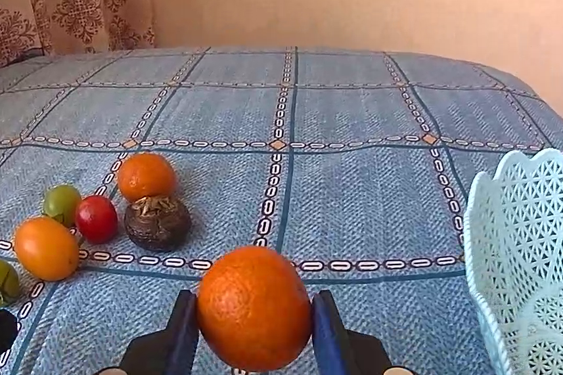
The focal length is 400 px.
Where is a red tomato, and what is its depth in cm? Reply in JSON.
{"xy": [97, 217], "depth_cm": 23.8}
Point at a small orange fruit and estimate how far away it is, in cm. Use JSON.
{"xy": [254, 306], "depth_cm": 10.7}
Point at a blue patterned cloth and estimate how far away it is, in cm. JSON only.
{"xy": [341, 161], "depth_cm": 29.6}
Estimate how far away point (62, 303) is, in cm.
20.7
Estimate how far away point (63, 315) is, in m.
0.200
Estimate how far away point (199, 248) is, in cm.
24.0
